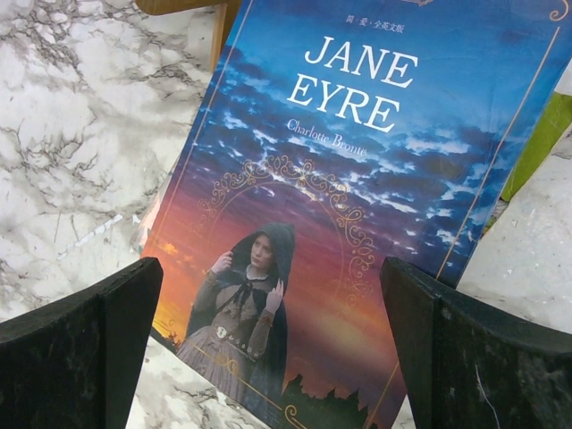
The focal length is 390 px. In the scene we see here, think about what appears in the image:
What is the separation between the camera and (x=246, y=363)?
0.173 meters

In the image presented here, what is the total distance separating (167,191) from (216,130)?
4.2 cm

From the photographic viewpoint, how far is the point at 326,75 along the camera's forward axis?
17.0cm

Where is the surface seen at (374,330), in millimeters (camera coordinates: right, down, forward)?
(34, 45, 149)

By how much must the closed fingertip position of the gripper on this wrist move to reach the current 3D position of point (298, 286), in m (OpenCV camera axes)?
(0.012, 0.012, 0.017)

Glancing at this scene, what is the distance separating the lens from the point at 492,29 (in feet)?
0.462

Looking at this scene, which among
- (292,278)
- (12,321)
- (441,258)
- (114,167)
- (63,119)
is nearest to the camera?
(12,321)

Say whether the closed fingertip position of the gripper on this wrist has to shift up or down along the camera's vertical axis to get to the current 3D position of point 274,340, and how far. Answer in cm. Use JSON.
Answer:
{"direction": "down", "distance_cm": 3.5}

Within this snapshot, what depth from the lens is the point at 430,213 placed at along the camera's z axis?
0.474 feet

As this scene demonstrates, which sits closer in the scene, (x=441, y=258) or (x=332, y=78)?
(x=441, y=258)

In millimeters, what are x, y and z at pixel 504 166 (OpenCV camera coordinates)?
(74, -16, 131)

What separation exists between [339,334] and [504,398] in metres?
0.093

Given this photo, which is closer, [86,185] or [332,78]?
[332,78]

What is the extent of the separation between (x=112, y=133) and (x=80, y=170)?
4.9cm

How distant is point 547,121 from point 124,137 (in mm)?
317

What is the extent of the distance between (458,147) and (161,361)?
28.3 centimetres

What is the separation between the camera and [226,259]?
18.4cm

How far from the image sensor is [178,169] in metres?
0.201

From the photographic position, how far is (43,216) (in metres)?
0.381

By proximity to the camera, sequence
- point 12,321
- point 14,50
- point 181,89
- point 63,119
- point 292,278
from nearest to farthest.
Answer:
point 12,321 < point 292,278 < point 181,89 < point 63,119 < point 14,50

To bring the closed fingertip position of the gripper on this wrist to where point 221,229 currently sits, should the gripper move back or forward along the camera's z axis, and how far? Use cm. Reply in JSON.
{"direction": "forward", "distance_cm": 3.8}

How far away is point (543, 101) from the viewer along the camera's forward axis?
0.129 meters

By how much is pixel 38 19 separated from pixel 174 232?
1.174ft

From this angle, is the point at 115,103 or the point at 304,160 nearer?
the point at 304,160

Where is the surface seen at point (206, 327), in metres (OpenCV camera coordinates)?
(-0.038, 0.054, 0.184)

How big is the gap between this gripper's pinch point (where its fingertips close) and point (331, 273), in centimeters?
2.8

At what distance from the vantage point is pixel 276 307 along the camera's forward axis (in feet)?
0.557
